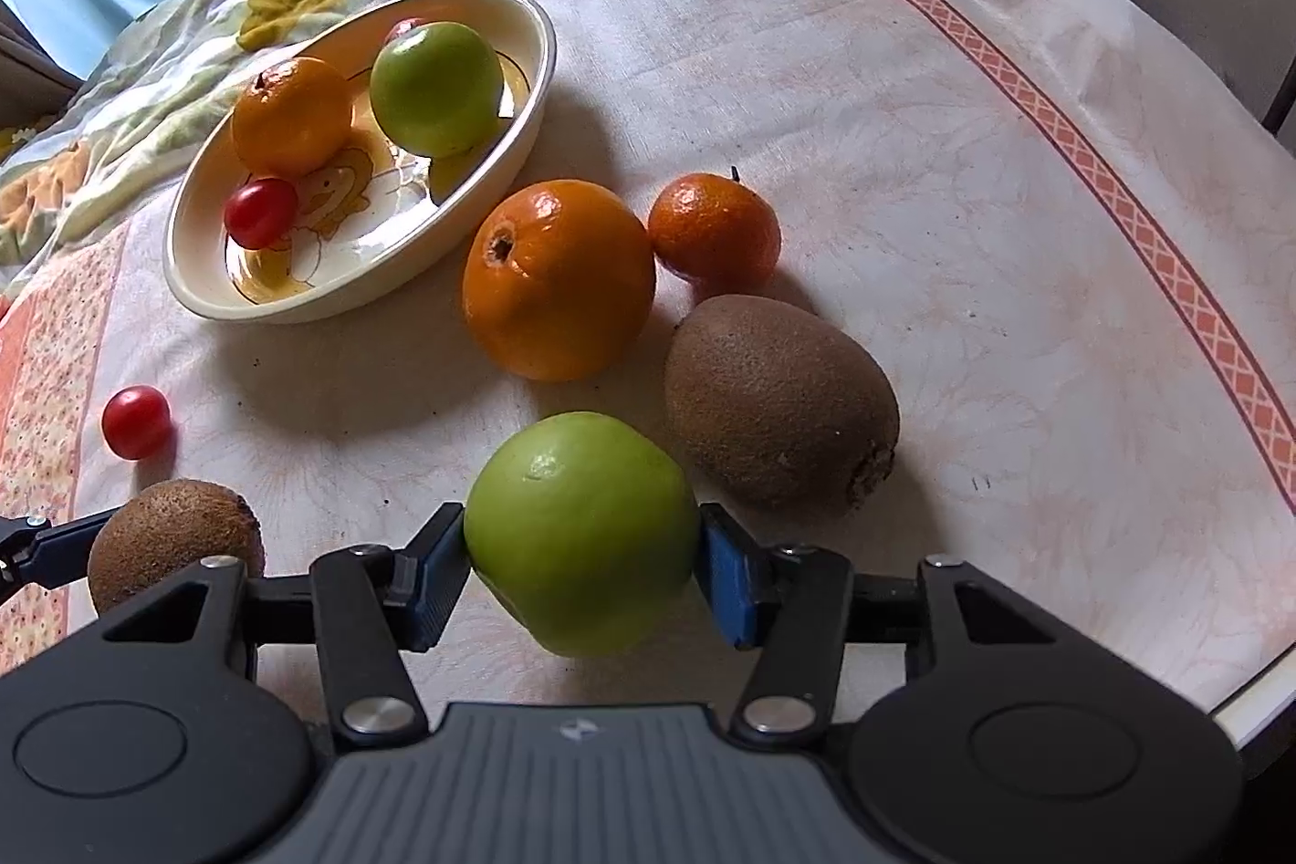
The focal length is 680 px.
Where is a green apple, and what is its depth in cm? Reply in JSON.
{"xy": [578, 518], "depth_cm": 11.5}
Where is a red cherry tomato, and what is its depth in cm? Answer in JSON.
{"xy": [137, 415], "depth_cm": 24.8}
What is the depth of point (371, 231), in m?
0.271
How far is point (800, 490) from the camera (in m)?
0.146
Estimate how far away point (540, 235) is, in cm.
18.2
